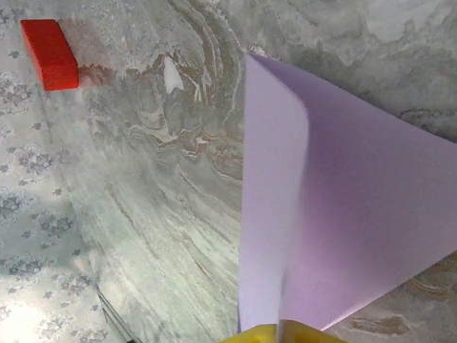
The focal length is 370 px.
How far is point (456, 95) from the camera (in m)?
0.080
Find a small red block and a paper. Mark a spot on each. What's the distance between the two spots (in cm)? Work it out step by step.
Small red block: at (54, 61), depth ~ 32.4 cm
Paper: at (360, 199), depth ~ 10.9 cm
Gap across the image ~ 24.9 cm
Depth gap = 32.4 - 10.9 = 21.5 cm
Straight-line distance = sqrt(gap across the image**2 + depth gap**2) = sqrt(24.9**2 + 21.5**2) = 32.9 cm
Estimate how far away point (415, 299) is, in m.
0.105
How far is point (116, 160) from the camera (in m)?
0.317
